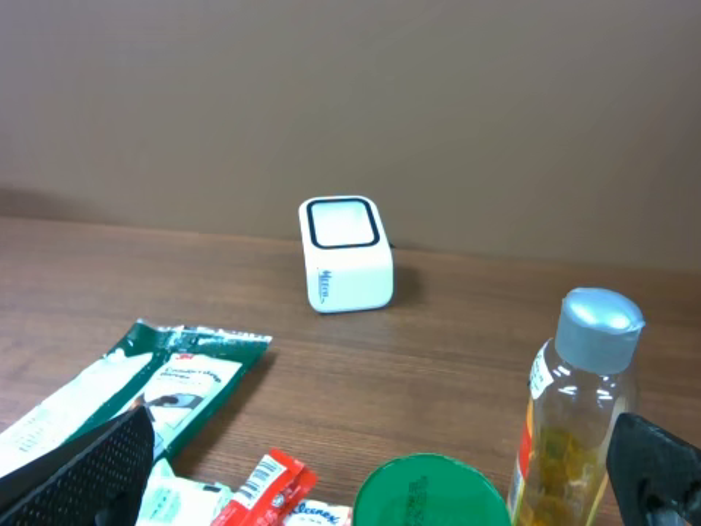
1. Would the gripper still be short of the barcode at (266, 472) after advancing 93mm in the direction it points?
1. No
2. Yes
2
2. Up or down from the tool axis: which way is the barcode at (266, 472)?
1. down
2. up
1
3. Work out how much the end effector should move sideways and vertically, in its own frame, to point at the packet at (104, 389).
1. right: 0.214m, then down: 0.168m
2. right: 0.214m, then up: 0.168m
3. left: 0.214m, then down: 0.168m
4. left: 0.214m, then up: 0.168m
3
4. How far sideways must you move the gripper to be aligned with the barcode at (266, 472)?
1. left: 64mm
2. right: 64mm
1
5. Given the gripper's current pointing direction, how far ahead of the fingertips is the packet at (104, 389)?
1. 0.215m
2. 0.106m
1
